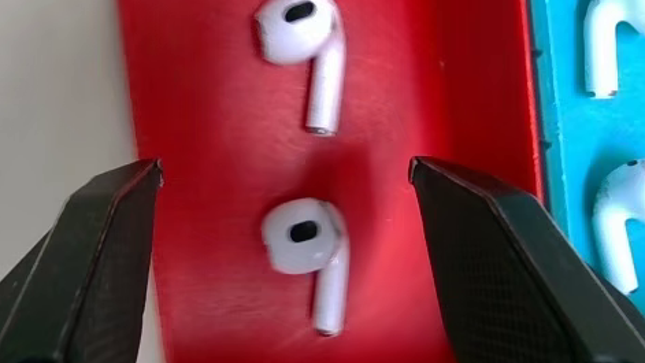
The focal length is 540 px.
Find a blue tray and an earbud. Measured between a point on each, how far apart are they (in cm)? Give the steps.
Blue tray: at (592, 134), depth ~ 12.8 cm
Earbud: at (303, 230), depth ~ 12.1 cm
Difference across the image ~ 7.3 cm
Depth difference = 12.8 - 12.1 = 0.7 cm
Distance = sqrt(difference across the image**2 + depth difference**2) = sqrt(7.3**2 + 0.7**2) = 7.3 cm
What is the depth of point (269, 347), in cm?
12.4
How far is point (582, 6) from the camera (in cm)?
12.8
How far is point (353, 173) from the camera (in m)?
0.127
